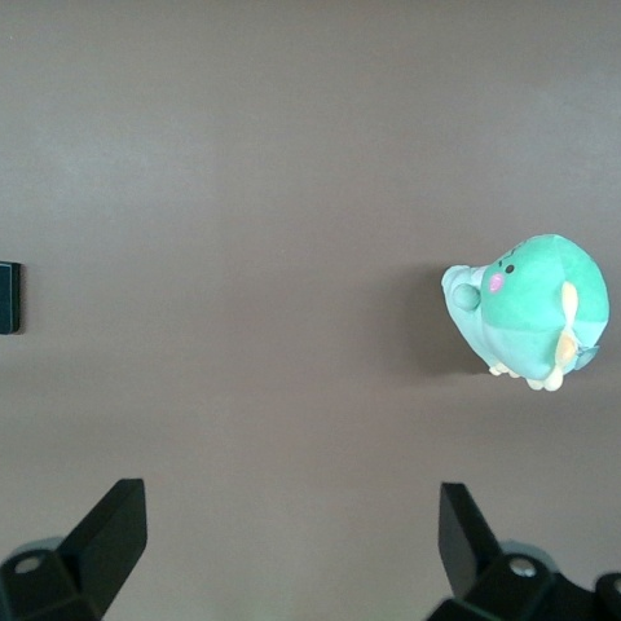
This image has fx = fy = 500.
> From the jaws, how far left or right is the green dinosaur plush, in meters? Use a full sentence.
The left/right gap between the gripper fingers and the green dinosaur plush measures 0.175m to the right.
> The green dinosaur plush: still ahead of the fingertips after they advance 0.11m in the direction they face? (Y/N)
Y.
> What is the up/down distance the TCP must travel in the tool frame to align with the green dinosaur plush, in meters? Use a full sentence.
From the hand camera's perspective, the green dinosaur plush is offset from the gripper centerline by 0.033m up.
